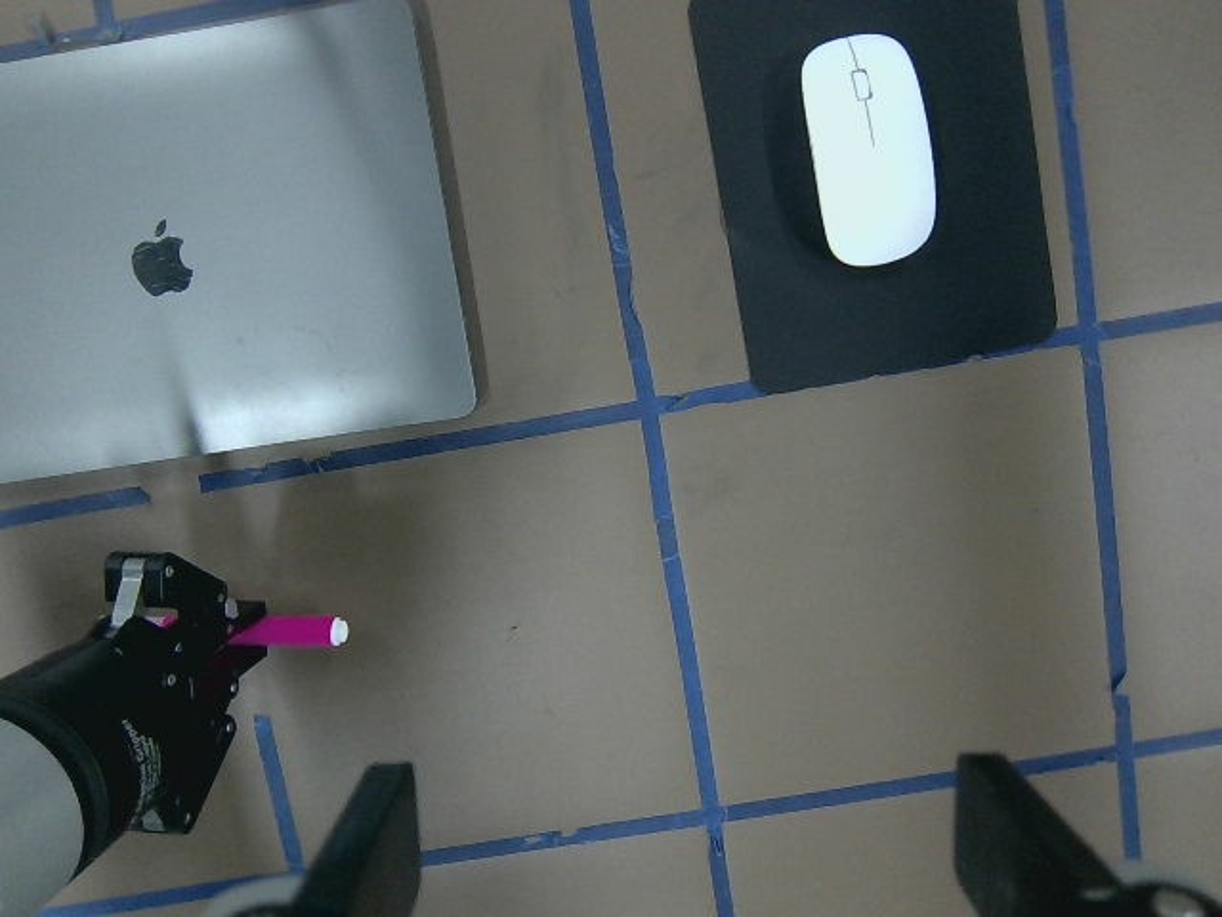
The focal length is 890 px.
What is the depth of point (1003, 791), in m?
0.129
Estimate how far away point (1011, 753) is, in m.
0.505
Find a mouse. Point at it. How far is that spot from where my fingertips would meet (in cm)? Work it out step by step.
Where the fingertips would meet: at (680, 780), depth ~ 16.0 cm
Mouse: at (867, 125), depth ~ 43.2 cm
Forward = object depth - fingertip depth = 43.2 - 16.0 = 27.2 cm
Right of the fingertips ~ 11.2 cm
Down from the fingertips ~ -22.2 cm
Straight-line distance = sqrt(forward**2 + right**2 + down**2) = sqrt(27.2**2 + 11.2**2 + (-22.2)**2) = 36.9 cm
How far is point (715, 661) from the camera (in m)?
0.497
